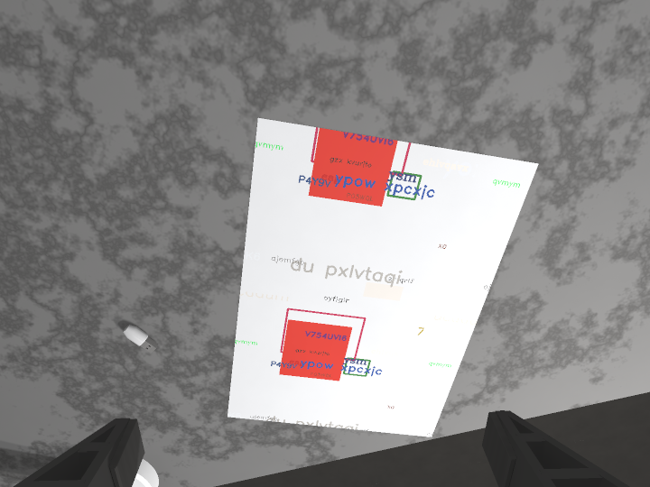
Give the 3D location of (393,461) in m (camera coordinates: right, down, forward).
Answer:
(0.219, 0.699, 1.495)

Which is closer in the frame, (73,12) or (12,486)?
(73,12)

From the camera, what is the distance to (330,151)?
1.116 feet

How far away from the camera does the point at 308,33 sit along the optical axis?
0.304 meters

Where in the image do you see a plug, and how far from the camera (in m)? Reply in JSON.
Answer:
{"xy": [140, 338], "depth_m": 0.403}

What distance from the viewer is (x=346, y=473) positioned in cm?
151.7

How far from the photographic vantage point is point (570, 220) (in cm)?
37.1

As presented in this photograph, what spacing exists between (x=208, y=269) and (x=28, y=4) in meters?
0.214

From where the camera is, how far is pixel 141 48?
306 mm

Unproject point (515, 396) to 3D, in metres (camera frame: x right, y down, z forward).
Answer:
(0.187, 0.151, 0.459)

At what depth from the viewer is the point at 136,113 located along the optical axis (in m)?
0.325

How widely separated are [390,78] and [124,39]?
0.581 ft

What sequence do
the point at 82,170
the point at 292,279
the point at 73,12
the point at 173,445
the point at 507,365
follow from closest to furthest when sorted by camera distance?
the point at 73,12
the point at 82,170
the point at 292,279
the point at 507,365
the point at 173,445

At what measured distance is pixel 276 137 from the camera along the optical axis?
33.5 cm

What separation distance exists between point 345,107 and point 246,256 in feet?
0.464

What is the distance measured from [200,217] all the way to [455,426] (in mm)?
329

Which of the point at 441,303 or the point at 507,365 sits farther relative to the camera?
the point at 507,365

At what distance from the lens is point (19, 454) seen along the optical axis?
47.9 cm
